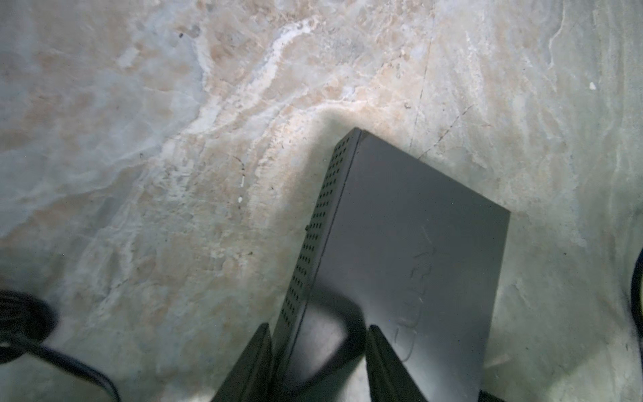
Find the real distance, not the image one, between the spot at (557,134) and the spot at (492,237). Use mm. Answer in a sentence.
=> Between the spot at (557,134) and the spot at (492,237), the distance is 137 millimeters.
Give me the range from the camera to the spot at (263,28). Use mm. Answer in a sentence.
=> The distance from the camera to the spot at (263,28) is 120 millimeters.
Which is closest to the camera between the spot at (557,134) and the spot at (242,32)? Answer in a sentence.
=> Measured from the camera, the closer of the spot at (557,134) and the spot at (242,32) is the spot at (242,32).
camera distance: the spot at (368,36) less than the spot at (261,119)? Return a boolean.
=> False
